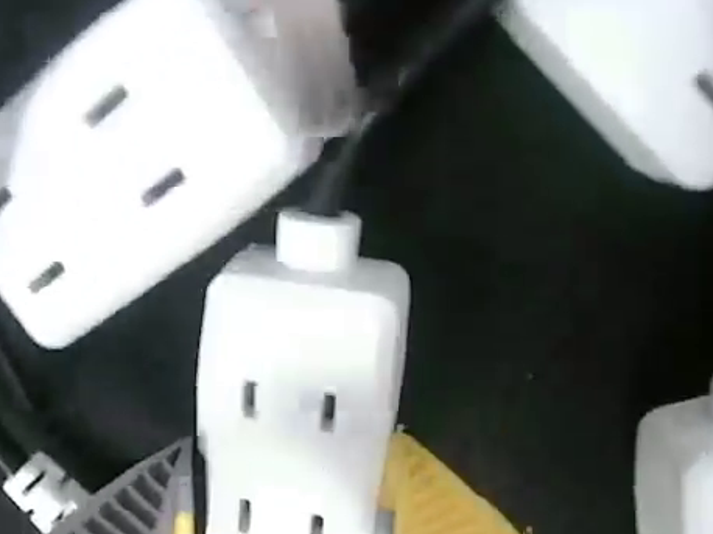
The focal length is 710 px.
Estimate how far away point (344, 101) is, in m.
0.10
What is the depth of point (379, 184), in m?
0.11
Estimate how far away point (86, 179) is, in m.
0.10
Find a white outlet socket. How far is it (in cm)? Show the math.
Position in the image: (302, 379)
Edges: (196, 376), (397, 401)
Span in the image = √((397 − 196)² + (401 − 376)²) = 203 px
True span ≈ 3.1 cm
Depth = focal length × true span ÷ span in the image = 710 × 3.1 ÷ 203 = 10.8 cm
